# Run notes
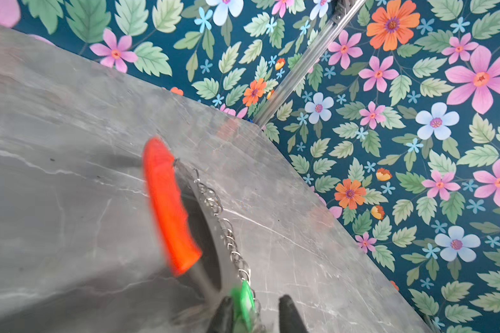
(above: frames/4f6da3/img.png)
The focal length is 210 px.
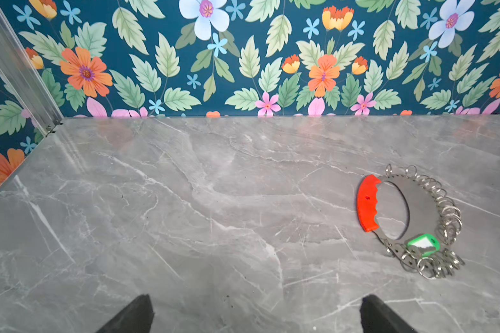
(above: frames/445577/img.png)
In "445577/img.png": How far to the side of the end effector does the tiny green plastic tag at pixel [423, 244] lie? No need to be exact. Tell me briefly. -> Close to 0.22 metres right.
